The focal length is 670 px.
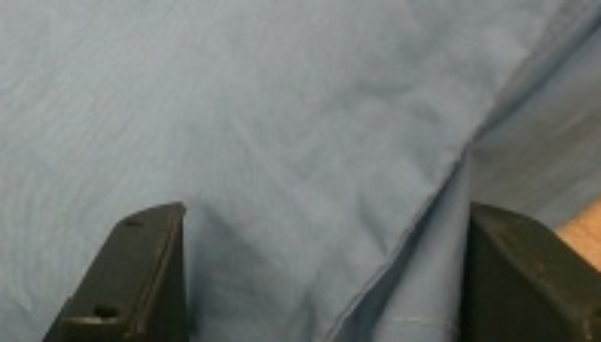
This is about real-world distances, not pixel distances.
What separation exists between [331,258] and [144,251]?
0.026m

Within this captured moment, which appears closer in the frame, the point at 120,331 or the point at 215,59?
the point at 120,331

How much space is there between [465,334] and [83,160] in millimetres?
65

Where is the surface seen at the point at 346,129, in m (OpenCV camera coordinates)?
(0.006, -0.006, 0.097)

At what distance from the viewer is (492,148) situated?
10.1cm

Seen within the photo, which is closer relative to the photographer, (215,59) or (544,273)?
(544,273)

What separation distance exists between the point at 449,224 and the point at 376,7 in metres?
0.034

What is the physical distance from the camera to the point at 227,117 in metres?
0.106

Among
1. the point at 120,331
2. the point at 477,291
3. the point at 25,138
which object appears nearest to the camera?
the point at 120,331

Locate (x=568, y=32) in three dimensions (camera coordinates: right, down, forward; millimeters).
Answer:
(39, -20, 102)

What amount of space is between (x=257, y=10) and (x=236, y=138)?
0.080ft

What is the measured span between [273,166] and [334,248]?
1.6 centimetres

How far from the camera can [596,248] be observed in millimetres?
108

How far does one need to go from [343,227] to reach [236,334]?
22mm

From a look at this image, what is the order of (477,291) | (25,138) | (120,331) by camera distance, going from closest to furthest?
(120,331) → (477,291) → (25,138)

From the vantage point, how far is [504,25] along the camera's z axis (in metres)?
0.095

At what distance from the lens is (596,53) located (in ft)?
0.341

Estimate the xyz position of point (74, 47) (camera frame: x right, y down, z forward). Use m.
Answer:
(-0.042, -0.023, 0.121)

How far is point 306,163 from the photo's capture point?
97 millimetres

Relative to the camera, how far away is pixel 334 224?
0.304 ft

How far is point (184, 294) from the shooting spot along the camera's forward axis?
0.090m

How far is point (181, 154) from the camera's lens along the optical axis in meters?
0.106
